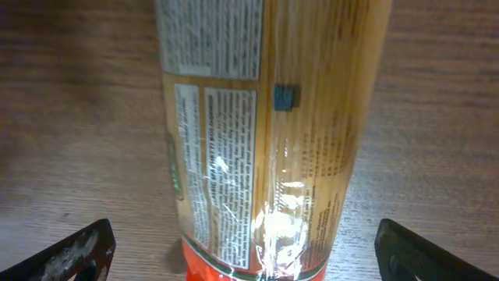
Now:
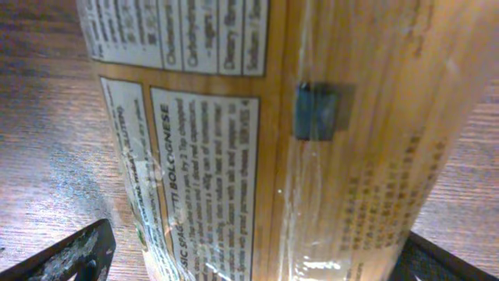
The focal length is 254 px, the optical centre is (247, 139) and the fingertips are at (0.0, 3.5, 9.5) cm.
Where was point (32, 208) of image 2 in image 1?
[95, 179]
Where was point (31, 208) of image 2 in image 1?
[94, 180]
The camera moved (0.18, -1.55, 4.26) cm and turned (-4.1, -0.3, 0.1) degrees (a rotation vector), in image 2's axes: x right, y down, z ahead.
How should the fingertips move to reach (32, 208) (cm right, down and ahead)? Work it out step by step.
Same point in image 1: (95, 179)
Lens distortion: small
Corrected for the turn = (95, 179) rotated by (4.1, 0.3, -0.1) degrees = (98, 161)
Parallax in x = 98 - 32 = 66 px
Pixels from centre = 98 - 247 = -149 px
Depth = (focal length · move right - pixels from centre · move ahead) / parallax = (254 · 0.18 - (-149) · 4.26) / 66 = (45.72 - (-634.74)) / 66 = 680.46 / 66 = 10.3 cm
Right of the camera = (x - centre x) · depth / focal length = (32 - 247) · 10.3 / 254 = -8.7 cm
Down from the camera = (y - centre y) · depth / focal length = (208 - 139) · 10.3 / 254 = 2.8 cm
From the fingertips = (right, down, depth) - fingertips = (-8.7, 2.8, 10.3) - (0.0, 3.5, 9.5) = (-8.7, -0.7, 0.8) cm
Would closing now pinch that exact spot? no
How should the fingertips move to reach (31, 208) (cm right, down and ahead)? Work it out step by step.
Same point in image 1: (94, 180)
Lens distortion: small
Corrected for the turn = (94, 180) rotated by (4.1, 0.3, -0.1) degrees = (97, 162)
Parallax in x = 97 - 31 = 66 px
Pixels from centre = 97 - 247 = -150 px
Depth = (focal length · move right - pixels from centre · move ahead) / parallax = (254 · 0.18 - (-150) · 4.26) / 66 = (45.72 - (-639)) / 66 = 684.72 / 66 = 10.4 cm
Right of the camera ≈ -9.0 cm
Down from the camera ≈ 2.9 cm
From the fingertips = (right, down, depth) - fingertips = (-9.0, 2.9, 10.4) - (0.0, 3.5, 9.5) = (-9.0, -0.6, 0.9) cm
Would closing now pinch that exact spot? no
